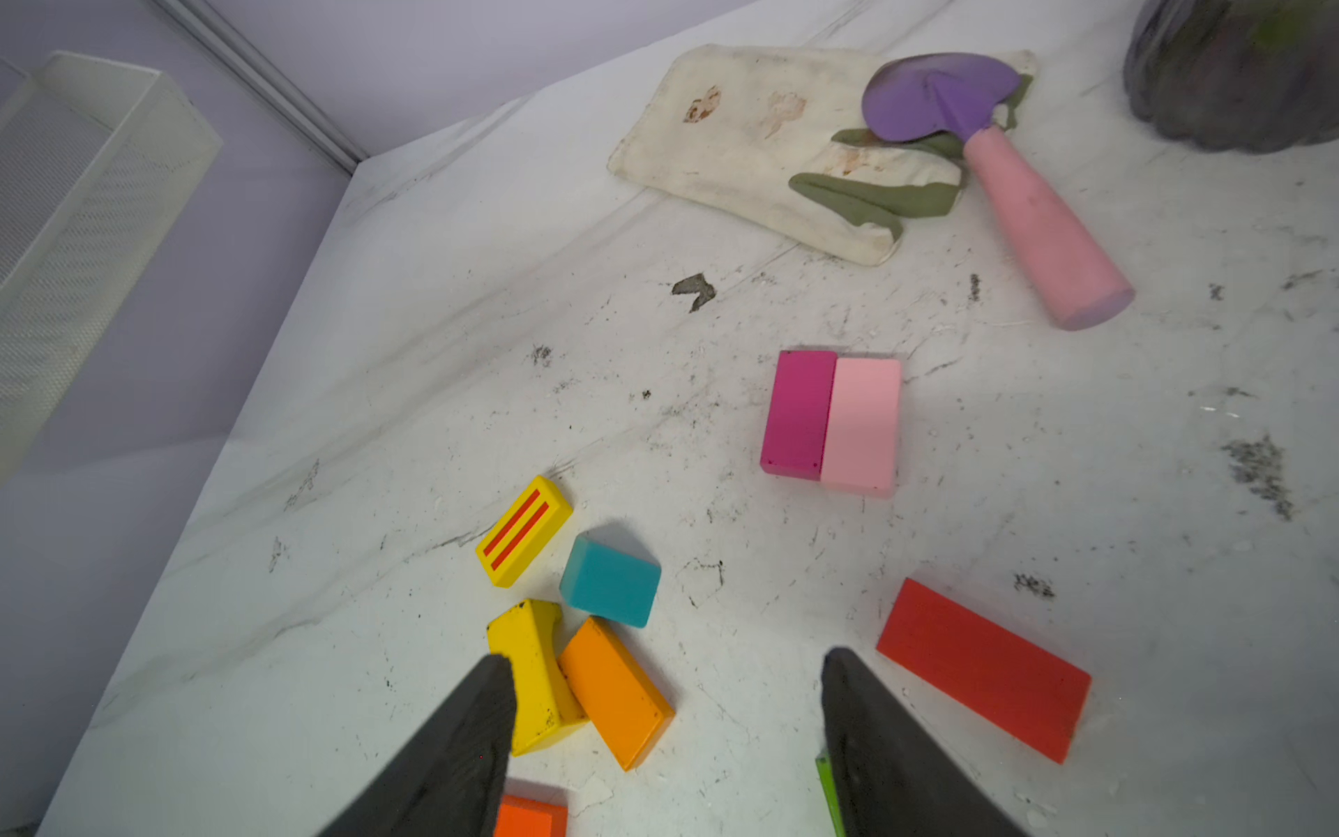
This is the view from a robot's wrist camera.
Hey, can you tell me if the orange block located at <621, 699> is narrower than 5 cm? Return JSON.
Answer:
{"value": true}
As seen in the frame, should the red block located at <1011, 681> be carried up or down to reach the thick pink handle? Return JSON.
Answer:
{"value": "up"}
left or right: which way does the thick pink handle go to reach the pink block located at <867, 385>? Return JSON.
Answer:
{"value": "left"}
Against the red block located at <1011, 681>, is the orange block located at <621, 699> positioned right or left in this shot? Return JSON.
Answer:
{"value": "left"}
